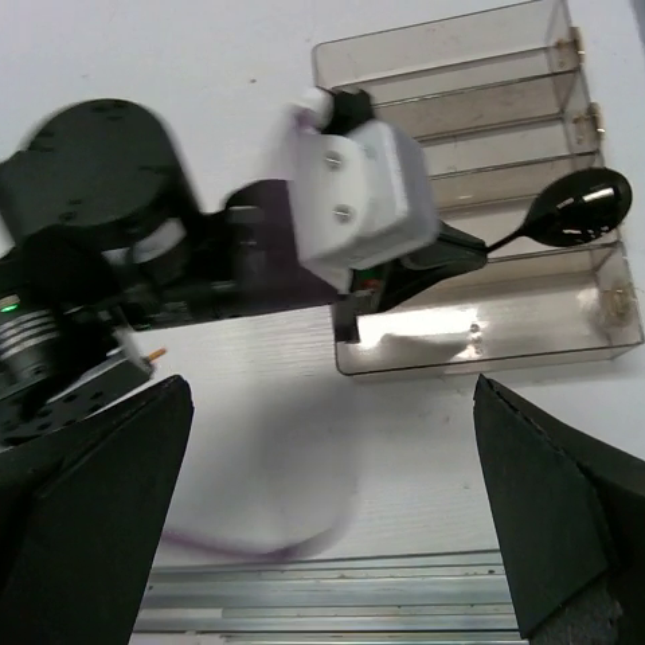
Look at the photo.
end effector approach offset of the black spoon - 138 mm.
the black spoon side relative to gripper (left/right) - Right.
